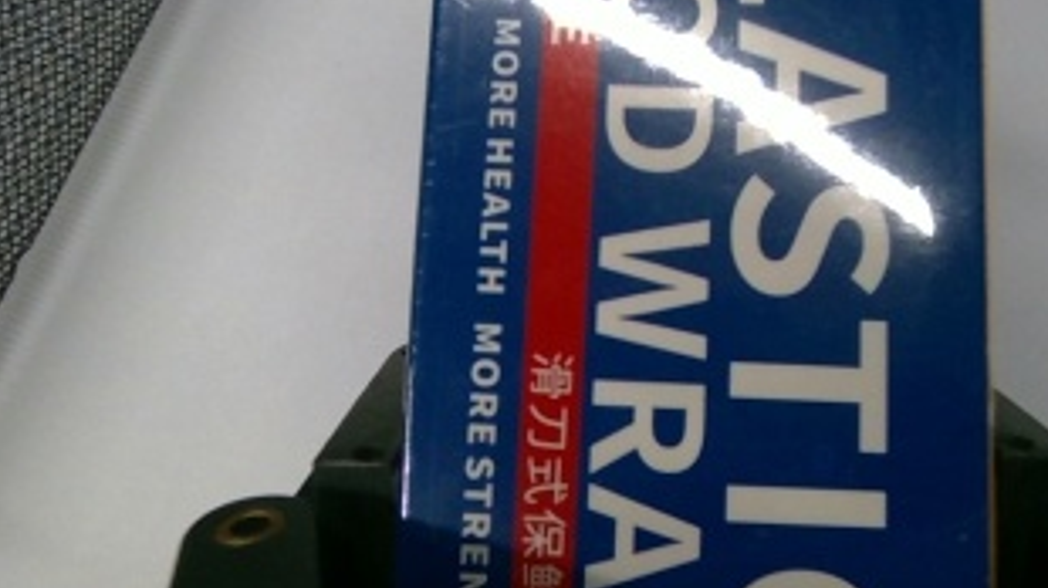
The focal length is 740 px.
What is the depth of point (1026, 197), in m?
0.199
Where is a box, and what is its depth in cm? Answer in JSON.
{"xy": [694, 535], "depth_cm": 6.0}
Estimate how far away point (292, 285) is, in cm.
23.0
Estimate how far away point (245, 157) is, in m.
0.243
